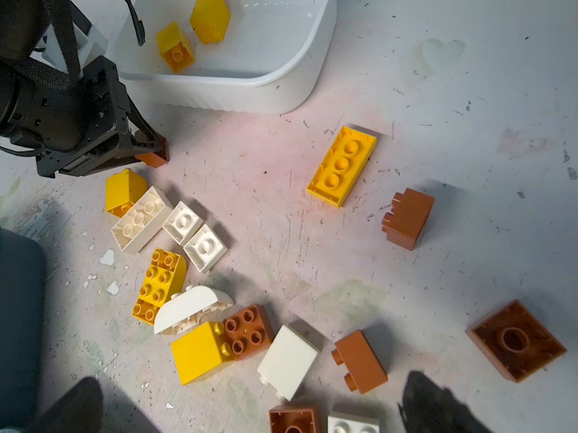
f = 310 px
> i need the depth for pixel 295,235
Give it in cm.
28.0
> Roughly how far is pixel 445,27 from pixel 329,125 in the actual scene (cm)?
13.1
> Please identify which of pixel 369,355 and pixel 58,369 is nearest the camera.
pixel 369,355
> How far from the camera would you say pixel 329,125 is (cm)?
30.5
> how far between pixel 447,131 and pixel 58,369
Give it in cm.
43.3
